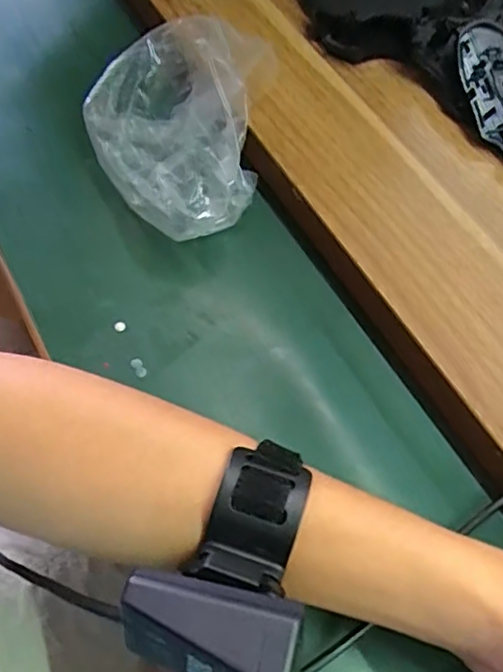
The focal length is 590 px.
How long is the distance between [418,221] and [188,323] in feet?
0.537

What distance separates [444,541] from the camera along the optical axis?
0.804 ft

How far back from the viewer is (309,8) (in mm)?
481

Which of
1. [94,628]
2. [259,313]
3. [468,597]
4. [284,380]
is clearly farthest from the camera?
[94,628]

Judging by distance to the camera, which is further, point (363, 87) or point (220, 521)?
point (363, 87)

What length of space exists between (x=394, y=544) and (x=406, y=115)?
0.320 m

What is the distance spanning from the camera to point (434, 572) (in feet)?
0.770

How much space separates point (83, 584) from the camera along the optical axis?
415 mm

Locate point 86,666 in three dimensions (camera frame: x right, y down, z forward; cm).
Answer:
(-11.9, 23.6, 43.3)

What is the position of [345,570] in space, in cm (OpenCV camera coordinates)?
(3.8, 9.4, 24.2)

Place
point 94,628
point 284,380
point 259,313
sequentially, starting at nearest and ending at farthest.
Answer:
point 284,380 → point 259,313 → point 94,628

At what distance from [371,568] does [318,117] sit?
30.8 cm

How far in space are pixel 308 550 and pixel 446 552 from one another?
54 millimetres

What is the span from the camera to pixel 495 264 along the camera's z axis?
0.375m

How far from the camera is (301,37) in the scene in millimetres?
482

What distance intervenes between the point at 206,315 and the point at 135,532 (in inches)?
5.92

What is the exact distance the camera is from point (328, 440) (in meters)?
0.326

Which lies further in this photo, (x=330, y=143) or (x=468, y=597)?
(x=330, y=143)

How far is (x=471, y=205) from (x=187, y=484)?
10.82 inches

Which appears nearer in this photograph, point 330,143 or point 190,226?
point 190,226

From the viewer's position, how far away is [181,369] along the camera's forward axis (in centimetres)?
34.2

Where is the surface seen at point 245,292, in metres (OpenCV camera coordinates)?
(-0.004, -0.028, 0.379)

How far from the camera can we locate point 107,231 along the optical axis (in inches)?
14.54
